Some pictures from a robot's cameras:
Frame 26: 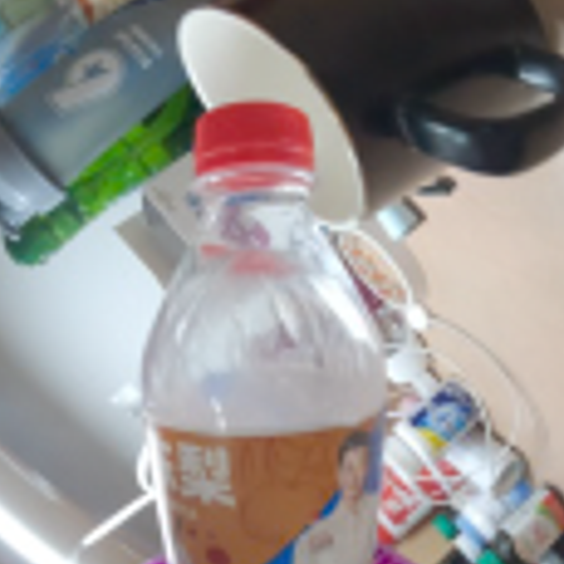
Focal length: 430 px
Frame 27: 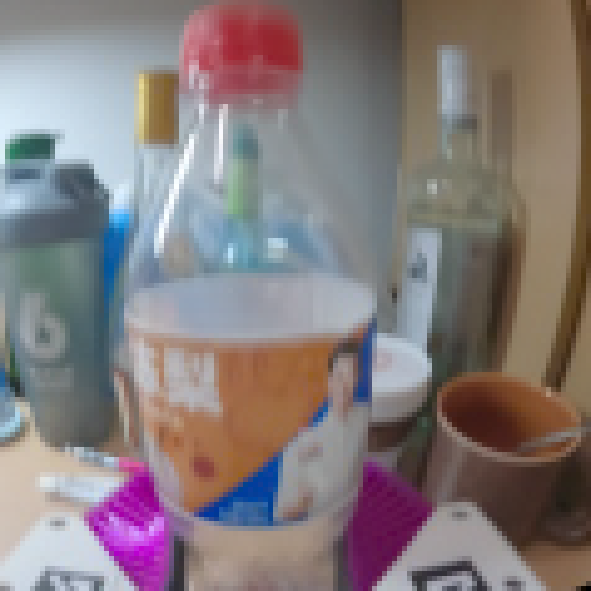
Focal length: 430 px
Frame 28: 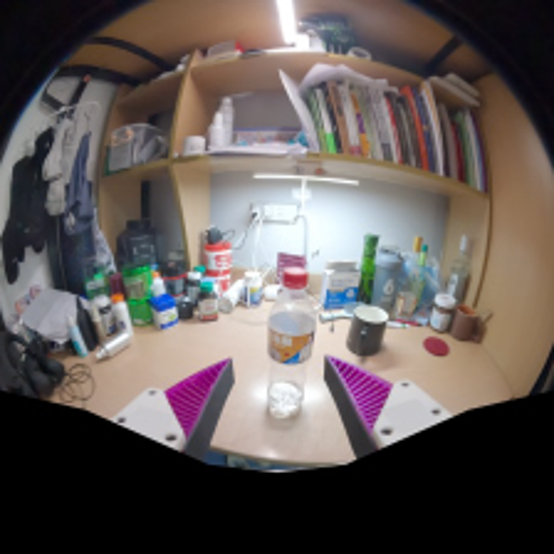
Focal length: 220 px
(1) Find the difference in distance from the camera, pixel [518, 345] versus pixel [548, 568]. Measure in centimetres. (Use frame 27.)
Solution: Roughly 10.0 cm.
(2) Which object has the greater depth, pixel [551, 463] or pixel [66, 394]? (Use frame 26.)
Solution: The farther one is pixel [66, 394].
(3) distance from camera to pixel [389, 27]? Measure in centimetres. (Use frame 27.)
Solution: It's 51.6 cm away.
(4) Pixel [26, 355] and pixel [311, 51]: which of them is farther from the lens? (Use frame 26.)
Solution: I think pixel [26, 355].
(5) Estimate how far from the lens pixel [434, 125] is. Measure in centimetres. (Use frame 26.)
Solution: Roughly 9.7 cm from the viewpoint.
